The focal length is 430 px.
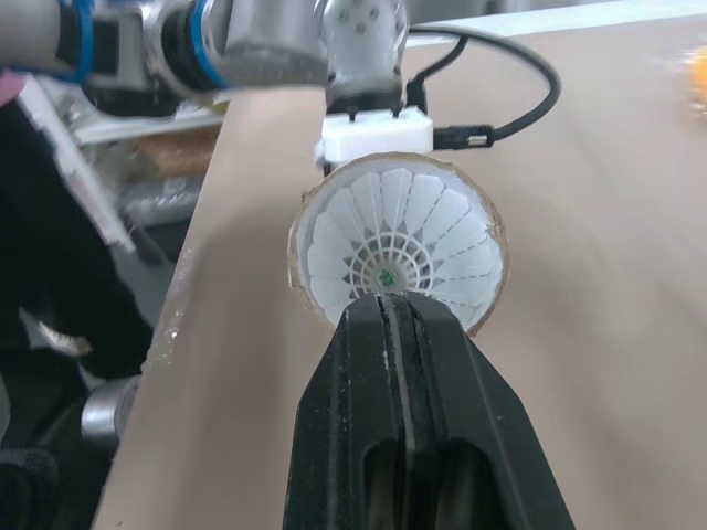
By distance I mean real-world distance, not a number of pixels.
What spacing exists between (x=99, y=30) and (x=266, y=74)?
0.127m

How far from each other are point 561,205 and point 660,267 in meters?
0.086

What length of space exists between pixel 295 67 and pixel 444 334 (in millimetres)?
251

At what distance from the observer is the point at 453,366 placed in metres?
0.065

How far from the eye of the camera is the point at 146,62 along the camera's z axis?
310 mm

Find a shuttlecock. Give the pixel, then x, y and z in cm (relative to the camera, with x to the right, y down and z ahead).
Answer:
(392, 239), at (1.6, -1.2, 18.9)

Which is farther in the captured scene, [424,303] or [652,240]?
[652,240]

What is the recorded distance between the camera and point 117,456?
0.251 m

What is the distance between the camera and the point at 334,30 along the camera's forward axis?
0.245 meters

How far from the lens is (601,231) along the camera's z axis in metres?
0.330

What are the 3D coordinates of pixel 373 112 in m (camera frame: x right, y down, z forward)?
(0.010, -0.085, 0.238)

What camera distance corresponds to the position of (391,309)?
0.078 meters

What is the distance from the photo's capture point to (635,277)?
0.296m

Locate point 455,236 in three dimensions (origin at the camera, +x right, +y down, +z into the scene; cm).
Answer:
(4.3, -1.3, 18.7)

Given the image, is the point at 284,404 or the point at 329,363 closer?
the point at 329,363

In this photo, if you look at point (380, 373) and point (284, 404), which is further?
point (284, 404)

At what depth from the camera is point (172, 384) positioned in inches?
11.00

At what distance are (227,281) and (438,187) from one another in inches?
8.26
